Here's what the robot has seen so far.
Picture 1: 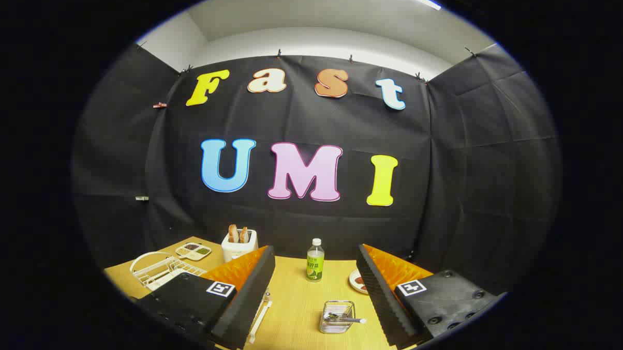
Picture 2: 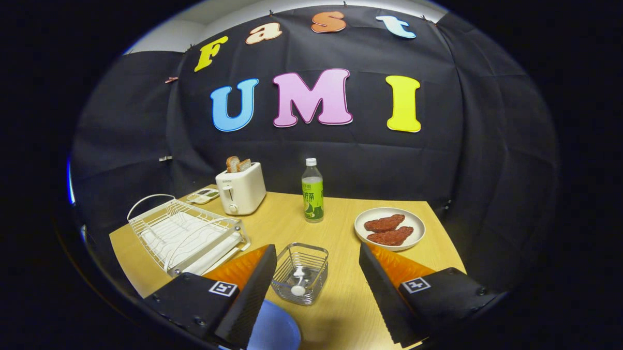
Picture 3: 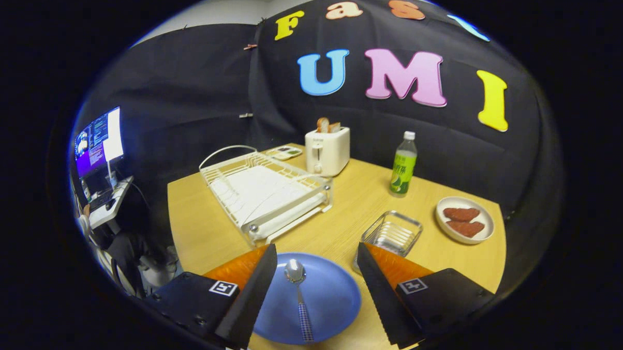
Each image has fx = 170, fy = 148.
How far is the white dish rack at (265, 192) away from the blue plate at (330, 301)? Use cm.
39.1
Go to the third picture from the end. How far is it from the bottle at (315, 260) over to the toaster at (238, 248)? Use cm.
26.4
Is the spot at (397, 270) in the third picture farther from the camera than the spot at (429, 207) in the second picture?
no
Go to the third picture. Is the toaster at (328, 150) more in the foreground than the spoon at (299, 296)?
no
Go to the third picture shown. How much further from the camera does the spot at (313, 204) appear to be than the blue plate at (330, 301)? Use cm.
22.4
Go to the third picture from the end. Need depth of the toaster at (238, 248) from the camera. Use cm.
48.5
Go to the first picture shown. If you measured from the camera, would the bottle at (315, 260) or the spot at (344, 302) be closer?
spot at (344, 302)
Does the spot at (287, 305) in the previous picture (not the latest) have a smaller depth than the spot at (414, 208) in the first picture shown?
yes
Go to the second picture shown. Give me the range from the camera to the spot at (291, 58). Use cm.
61.4
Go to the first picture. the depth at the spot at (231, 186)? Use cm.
78.9
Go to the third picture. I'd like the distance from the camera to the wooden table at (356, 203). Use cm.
44.3
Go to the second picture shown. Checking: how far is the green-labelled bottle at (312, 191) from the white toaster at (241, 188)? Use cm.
23.8
